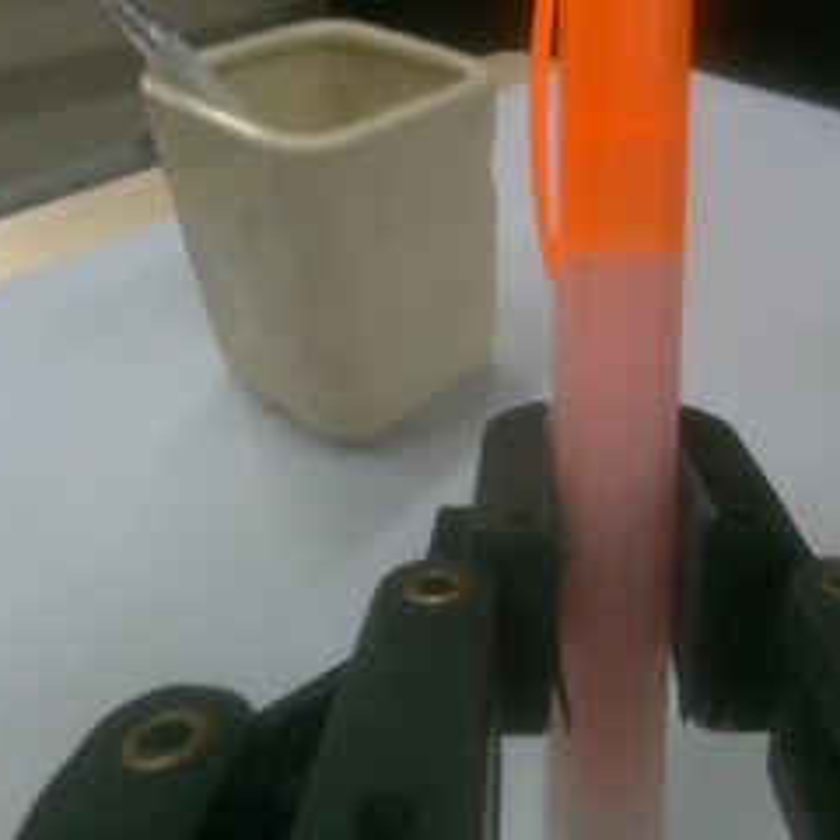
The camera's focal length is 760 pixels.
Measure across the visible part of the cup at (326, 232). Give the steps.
Real size ≈ 9.3 cm
Edges: (198, 269), (491, 185)
Apparent size = √((491 - 198)² + (269 - 185)²) = 305 px
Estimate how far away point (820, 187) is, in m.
0.420
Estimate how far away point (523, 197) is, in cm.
39.6
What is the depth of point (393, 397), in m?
0.248
